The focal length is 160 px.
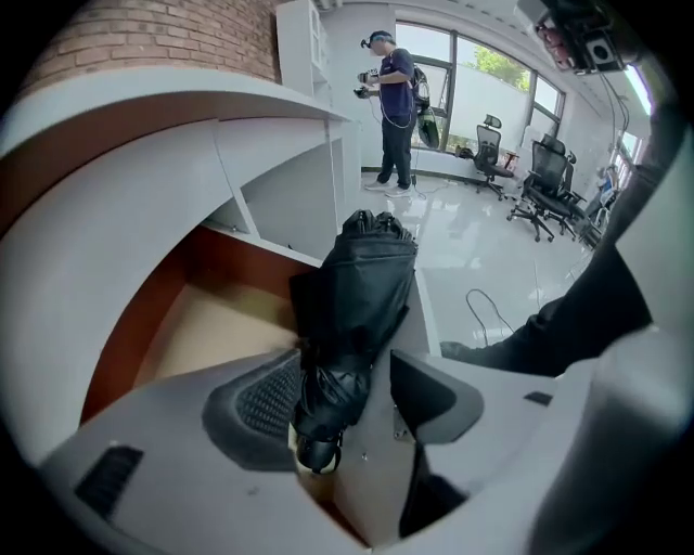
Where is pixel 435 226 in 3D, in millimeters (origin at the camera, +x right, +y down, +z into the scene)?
(767, -425, 1333)

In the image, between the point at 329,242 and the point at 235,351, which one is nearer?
the point at 235,351

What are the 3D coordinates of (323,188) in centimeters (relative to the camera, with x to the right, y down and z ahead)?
(-10.6, -35.2, 62.3)

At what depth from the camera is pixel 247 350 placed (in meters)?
0.163

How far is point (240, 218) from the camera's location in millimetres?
152

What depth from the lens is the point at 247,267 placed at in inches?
7.30

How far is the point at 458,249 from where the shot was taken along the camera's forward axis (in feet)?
3.624

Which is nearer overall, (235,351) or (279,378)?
(279,378)

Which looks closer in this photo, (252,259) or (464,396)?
(464,396)

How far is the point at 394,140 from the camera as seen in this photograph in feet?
4.717

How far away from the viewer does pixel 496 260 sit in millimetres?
1006

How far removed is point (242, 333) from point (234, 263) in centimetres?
8.8

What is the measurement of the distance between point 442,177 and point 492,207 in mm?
1164

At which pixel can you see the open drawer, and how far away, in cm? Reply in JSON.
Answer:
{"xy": [206, 325], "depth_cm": 16.1}

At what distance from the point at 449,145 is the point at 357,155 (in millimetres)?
2469

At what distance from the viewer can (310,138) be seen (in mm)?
304

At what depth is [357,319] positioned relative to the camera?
12.5 centimetres

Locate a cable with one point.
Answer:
(471, 304)

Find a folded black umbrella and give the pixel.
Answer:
[354,293]

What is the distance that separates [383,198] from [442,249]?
3.140ft
